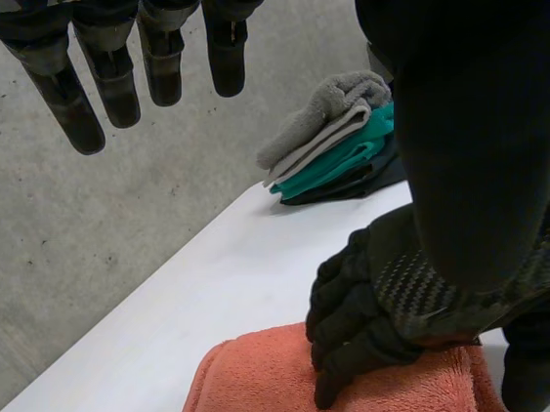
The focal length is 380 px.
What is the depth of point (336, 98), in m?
0.54
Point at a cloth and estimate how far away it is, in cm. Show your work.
Location: (345, 92)
Endpoints: (273, 138), (380, 78)
Span in the image = sqrt((380 - 273)**2 + (138 - 78)**2) = 123 px
Actual span ~ 18.3 cm
Depth = focal length * actual span / span in the image = 380 * 18.3 / 123 = 56.5 cm
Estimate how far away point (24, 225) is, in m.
0.61
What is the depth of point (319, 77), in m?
1.27
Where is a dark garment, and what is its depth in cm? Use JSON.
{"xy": [384, 170], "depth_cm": 57.1}
